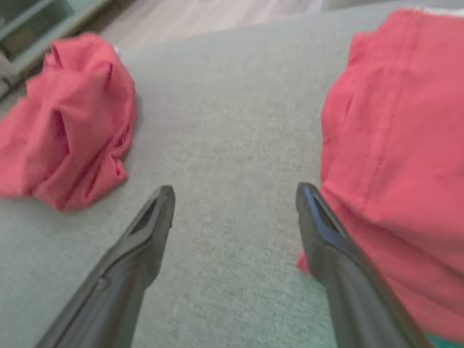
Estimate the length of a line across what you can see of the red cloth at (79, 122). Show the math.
Physical span ≈ 13.8 cm
Edge pixels: (25, 196), (123, 65)
Span in pixels = sqrt((123 - 25)^2 + (196 - 65)^2) = 164 px
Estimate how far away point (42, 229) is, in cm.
24.6
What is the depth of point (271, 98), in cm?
23.0
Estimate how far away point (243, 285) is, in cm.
15.0
